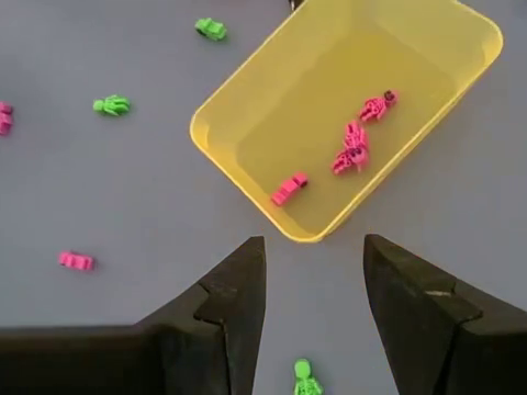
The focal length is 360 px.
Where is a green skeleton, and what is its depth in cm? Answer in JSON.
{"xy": [113, 105], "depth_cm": 34.2}
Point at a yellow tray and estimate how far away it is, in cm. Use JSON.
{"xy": [352, 48], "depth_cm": 30.6}
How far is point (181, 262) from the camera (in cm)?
30.4
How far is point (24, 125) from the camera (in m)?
0.378
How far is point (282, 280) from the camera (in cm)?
28.1
